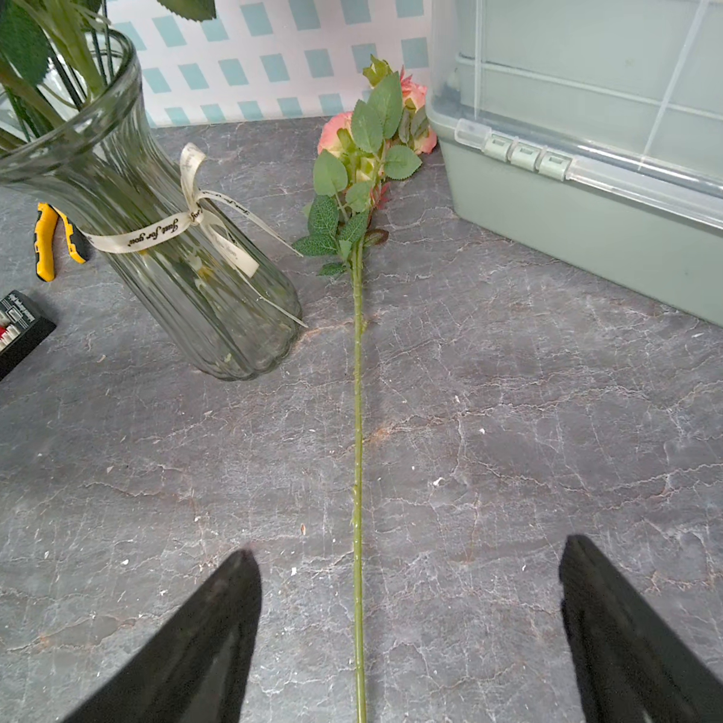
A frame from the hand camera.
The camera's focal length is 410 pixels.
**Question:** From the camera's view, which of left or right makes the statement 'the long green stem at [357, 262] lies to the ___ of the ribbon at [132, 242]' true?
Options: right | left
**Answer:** right

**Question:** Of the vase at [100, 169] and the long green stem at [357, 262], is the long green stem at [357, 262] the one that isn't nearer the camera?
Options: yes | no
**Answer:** yes

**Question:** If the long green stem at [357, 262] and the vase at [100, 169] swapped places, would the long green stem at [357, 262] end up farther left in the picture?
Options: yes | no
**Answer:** yes

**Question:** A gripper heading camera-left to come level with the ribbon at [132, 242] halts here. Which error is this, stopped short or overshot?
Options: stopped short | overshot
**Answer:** stopped short

